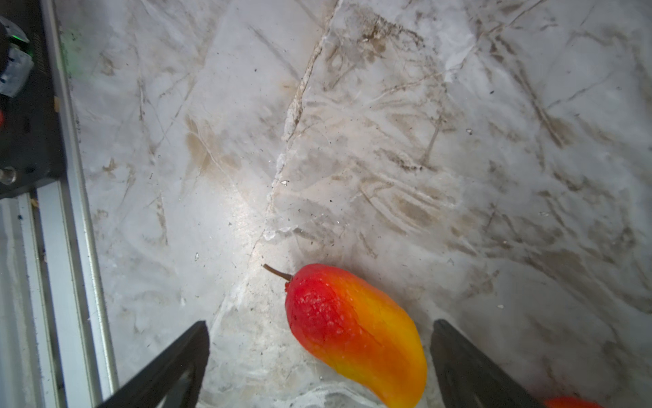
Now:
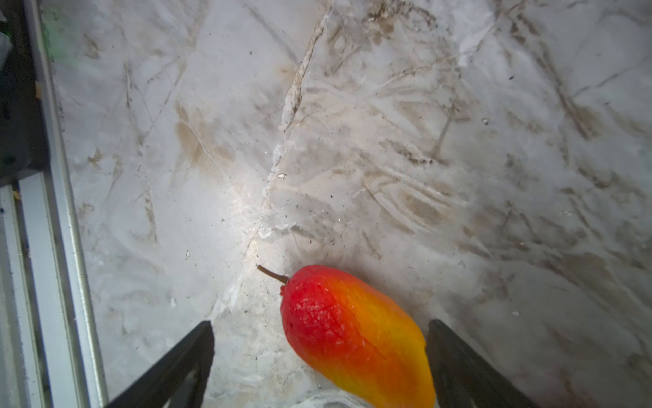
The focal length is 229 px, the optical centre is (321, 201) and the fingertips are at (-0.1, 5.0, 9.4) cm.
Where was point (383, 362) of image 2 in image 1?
[379, 348]
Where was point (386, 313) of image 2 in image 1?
[381, 306]
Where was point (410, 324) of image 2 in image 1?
[404, 317]
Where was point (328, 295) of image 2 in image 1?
[329, 289]
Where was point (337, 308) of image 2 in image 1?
[336, 301]
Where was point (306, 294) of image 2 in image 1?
[308, 289]
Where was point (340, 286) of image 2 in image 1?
[339, 282]
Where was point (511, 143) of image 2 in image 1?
[493, 151]
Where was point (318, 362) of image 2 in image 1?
[320, 350]
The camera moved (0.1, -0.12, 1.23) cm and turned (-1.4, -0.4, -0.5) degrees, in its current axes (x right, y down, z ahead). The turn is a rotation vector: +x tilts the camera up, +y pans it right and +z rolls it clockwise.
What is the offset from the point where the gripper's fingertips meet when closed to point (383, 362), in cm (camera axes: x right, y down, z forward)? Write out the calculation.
Match in image 1: (379, 348)
Lens distortion: small
Corrected for the turn = (379, 348) rotated by (1.4, 0.4, 0.5) degrees = (379, 341)
Disparity in y = 341 - 362 = -21 px
Pixels from centre = 341 - 201 = 140 px
Depth = (focal length * move down - pixels from centre * move ahead) / disparity = (229 * (-0.12) - 140 * 1.23) / (-21) = (-27.48 - 172.2) / (-21) = -199.68 / (-21) = 9.5 cm
Right of the camera ≈ 2.6 cm
Down from the camera ≈ 6.3 cm
Offset = (right, down, depth) - fingertips = (2.6, 6.3, 9.5) - (-0.1, 5.0, 9.4) = (2.7, 1.3, 0.1) cm
Between the fingers? maybe
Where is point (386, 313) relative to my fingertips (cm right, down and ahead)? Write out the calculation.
Match in image 1: (381, 306)
Lens distortion: small
Corrected for the turn = (381, 306) rotated by (1.4, 0.4, 0.5) degrees = (381, 300)
Disparity in y = 300 - 313 = -13 px
Pixels from centre = 300 - 201 = 99 px
Depth = (focal length * move down - pixels from centre * move ahead) / disparity = (229 * (-0.12) - 99 * 1.23) / (-13) = (-27.48 - 121.77) / (-13) = -149.25 / (-13) = 11.5 cm
Right of the camera ≈ 3.3 cm
Down from the camera ≈ 5.3 cm
Offset = (right, down, depth) - fingertips = (3.3, 5.3, 11.5) - (-0.1, 5.0, 9.4) = (3.4, 0.3, 2.1) cm
Between the fingers? no
